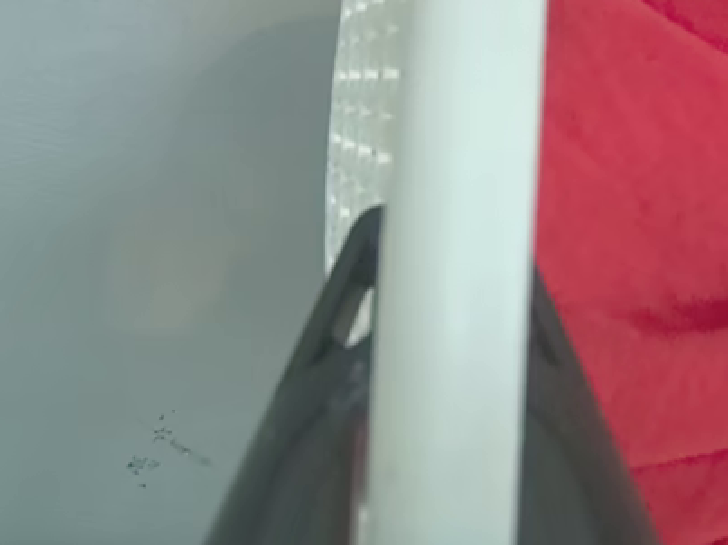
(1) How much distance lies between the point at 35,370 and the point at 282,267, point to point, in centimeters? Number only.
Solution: 11.8
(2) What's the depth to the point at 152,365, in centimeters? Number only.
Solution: 41.7
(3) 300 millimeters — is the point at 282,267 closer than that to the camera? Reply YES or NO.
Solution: NO
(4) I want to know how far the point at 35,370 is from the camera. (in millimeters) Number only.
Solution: 403
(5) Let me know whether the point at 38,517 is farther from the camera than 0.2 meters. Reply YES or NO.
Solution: YES
